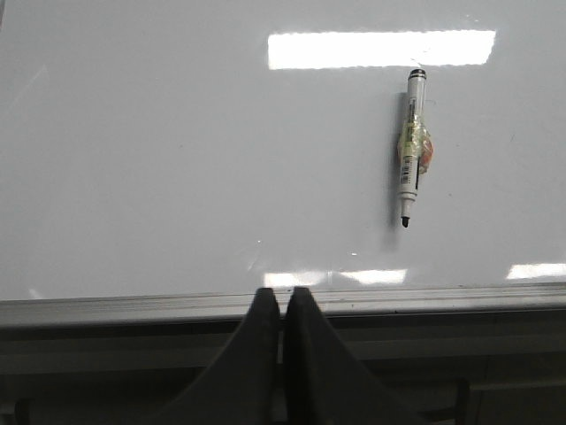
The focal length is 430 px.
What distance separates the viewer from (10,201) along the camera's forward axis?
1.092ft

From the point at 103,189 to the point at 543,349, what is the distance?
40.1 centimetres

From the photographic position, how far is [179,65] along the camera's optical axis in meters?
0.376

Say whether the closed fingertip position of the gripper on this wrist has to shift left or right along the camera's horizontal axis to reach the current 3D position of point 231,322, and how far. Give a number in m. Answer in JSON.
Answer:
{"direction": "left", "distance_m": 0.039}

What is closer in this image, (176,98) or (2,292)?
(2,292)

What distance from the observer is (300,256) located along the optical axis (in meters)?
0.342

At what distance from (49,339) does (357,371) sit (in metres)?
0.315

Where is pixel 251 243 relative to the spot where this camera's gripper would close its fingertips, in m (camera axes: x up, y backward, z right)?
(-0.005, -0.224, -0.025)

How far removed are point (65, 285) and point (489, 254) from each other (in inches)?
12.93

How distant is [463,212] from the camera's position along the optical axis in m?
0.363

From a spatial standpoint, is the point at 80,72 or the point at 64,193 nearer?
the point at 64,193

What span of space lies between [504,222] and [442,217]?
5.3 cm

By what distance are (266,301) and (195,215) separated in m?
0.249

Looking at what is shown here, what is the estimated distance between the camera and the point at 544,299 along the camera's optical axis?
1.146 feet

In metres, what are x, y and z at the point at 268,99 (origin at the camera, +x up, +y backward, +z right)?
(0.082, -0.375, -0.013)

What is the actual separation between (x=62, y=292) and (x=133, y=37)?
21.7 centimetres

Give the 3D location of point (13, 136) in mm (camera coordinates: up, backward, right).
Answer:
(46, -347, -212)

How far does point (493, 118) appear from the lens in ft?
1.274

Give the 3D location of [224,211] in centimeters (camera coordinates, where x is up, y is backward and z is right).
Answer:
(-1.3, -34.5, -4.7)

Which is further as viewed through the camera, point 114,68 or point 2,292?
point 114,68

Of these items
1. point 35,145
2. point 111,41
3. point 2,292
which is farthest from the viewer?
point 111,41

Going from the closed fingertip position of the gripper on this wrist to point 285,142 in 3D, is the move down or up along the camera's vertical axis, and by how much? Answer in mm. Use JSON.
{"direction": "up", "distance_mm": 77}

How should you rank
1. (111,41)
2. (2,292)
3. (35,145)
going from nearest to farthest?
(2,292) → (35,145) → (111,41)

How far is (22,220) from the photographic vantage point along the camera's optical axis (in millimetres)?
330

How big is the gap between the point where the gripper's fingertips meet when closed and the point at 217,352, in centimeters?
24.5

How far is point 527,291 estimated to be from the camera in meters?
0.351

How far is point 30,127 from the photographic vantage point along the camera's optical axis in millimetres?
350
